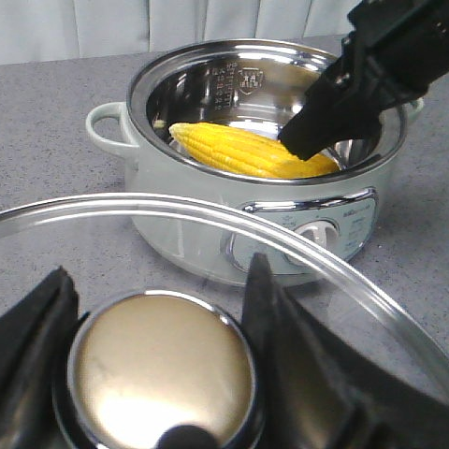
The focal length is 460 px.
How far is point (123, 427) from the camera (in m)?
0.08
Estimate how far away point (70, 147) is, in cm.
56.8
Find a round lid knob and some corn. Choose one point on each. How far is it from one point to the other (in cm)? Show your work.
Round lid knob: at (162, 362), depth ~ 9.4 cm
Corn: at (228, 149), depth ~ 41.9 cm
Difference in the image plane ~ 9.9 cm
Depth difference = 41.9 - 9.4 = 32.5 cm
Straight-line distance = sqrt(difference in the image plane**2 + depth difference**2) = sqrt(9.9**2 + 32.5**2) = 34.0 cm
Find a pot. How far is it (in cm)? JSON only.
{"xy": [242, 83], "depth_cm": 49.5}
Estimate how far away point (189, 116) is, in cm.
49.2
